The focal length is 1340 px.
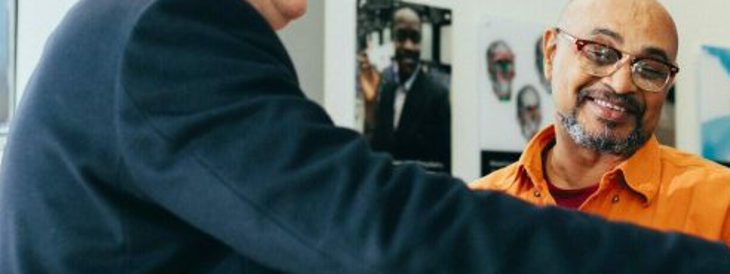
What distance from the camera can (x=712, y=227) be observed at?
2.30 metres

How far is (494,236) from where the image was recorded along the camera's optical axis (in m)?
1.10

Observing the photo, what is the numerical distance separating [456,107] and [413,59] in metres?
0.23

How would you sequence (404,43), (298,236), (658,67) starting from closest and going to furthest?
(298,236) → (658,67) → (404,43)

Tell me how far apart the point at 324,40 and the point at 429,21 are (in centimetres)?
43

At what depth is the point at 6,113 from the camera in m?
4.15

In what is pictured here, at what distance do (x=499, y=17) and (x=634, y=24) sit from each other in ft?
6.58

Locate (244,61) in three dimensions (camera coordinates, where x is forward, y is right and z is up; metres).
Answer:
(1.20, -0.11, 0.07)

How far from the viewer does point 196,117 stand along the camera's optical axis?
1.16 m

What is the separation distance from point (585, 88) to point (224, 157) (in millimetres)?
1434

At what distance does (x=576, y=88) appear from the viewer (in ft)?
8.16

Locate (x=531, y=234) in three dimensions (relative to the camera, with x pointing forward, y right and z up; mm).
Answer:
(1108, 139, -81)

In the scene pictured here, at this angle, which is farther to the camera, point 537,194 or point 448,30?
point 448,30

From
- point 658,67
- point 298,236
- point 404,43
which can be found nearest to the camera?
point 298,236

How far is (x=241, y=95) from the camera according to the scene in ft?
3.85

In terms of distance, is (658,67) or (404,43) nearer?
(658,67)

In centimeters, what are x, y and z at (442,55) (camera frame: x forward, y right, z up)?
(429, 25, 26)

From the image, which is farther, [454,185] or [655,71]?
[655,71]

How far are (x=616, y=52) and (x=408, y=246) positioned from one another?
4.75 ft

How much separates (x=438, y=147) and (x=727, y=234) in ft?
6.52

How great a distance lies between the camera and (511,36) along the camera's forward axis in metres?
4.47

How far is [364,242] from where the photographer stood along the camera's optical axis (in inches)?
43.3

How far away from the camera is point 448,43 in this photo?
432 cm
